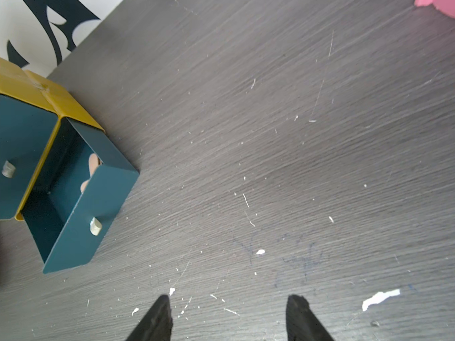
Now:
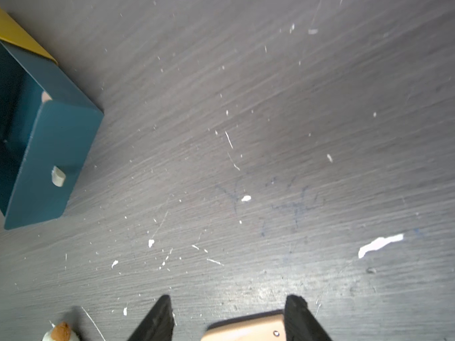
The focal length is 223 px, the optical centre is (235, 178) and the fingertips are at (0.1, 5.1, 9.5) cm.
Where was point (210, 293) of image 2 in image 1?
out of view
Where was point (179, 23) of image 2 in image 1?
[208, 108]
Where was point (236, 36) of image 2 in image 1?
[253, 120]
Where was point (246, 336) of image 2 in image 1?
out of view
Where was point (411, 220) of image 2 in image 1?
[405, 277]
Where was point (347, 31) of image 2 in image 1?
[338, 122]
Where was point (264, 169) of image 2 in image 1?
[276, 226]
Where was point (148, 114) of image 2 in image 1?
[178, 176]
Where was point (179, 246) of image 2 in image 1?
[198, 295]
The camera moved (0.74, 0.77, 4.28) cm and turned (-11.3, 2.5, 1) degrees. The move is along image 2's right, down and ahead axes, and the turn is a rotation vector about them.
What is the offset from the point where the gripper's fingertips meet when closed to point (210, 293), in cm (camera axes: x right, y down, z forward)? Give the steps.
In image 1: out of view, so can't triangulate
Depth by eye: about 24.4 cm
Right of the camera: about -2.8 cm
Down from the camera: about 11.8 cm
From the fingertips = (right, down, depth) - fingertips = (-2.8, 11.8, 24.4) - (0.1, 5.1, 9.5) = (-2.9, 6.7, 14.9) cm
Between the fingers? no
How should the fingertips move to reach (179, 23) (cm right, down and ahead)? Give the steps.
In image 1: (208, 108)
Lens distortion: small, but non-square pixels can throw off triangulation
Depth by eye: about 23.9 cm
Right of the camera: about -6.0 cm
Down from the camera: about -15.5 cm
From the fingertips = (right, down, depth) - fingertips = (-6.0, -15.5, 23.9) - (0.1, 5.1, 9.5) = (-6.1, -20.6, 14.4) cm
Between the fingers? no
